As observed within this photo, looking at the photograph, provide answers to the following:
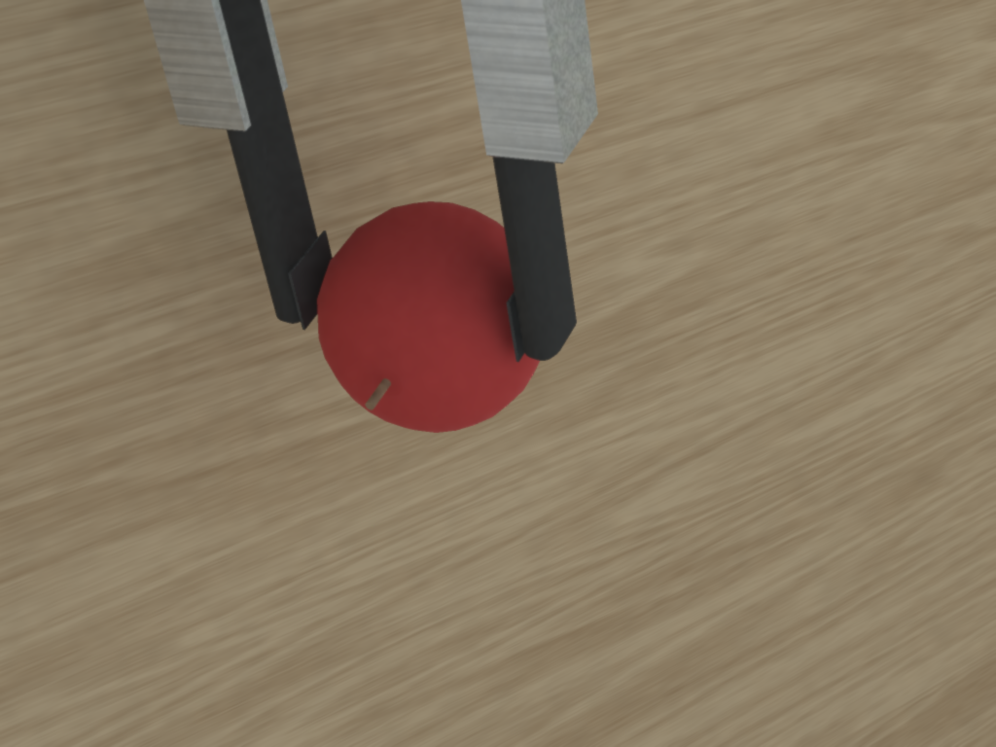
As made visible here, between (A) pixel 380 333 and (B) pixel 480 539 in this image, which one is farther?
(B) pixel 480 539

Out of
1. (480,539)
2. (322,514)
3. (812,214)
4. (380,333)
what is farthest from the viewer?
(812,214)

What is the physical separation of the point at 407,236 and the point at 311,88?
7.4 centimetres

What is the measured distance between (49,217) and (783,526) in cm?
38.1

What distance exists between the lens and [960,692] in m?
0.899

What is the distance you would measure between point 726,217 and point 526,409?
0.105 meters

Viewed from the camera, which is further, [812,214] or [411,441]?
[812,214]

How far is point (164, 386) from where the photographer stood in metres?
0.510

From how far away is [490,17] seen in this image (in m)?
0.387

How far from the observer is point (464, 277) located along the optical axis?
1.466ft

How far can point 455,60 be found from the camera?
0.529 m

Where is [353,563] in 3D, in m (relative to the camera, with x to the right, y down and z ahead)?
(-0.049, 0.065, 0.588)

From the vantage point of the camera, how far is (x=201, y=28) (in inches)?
16.64

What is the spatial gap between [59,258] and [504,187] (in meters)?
0.133

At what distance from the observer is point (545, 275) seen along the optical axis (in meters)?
0.433

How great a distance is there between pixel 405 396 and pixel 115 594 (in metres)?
0.133

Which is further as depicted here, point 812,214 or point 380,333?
point 812,214

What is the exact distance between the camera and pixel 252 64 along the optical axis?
435 mm

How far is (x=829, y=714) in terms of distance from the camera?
2.706 feet

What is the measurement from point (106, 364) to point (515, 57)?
17.0 centimetres

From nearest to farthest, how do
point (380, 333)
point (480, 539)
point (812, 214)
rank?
point (380, 333) < point (480, 539) < point (812, 214)

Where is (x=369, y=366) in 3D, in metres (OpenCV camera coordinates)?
(-0.034, -0.002, 0.455)

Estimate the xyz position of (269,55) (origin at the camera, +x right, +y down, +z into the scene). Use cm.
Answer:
(-5.8, -8.1, 44.1)
